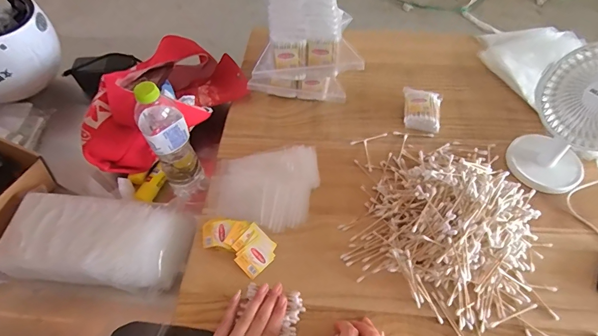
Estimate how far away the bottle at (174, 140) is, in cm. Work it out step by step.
Edge pixels: (139, 82), (197, 190)
Real span: about 19.8 cm
Span in the image = sqrt((197 - 139)^2 + (190 - 82)^2) = 123 px
Focal length: about 370 px
Depth = focal length * real span / span in the image = 370 * 19.8 / 123 = 59.6 cm
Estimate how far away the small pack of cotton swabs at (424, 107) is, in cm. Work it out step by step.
Edge pixels: (422, 90), (422, 131)
Real span: about 7.6 cm
Span in the image = 131 - 90 = 41 px
Depth = focal length * real span / span in the image = 370 * 7.6 / 41 = 68.6 cm
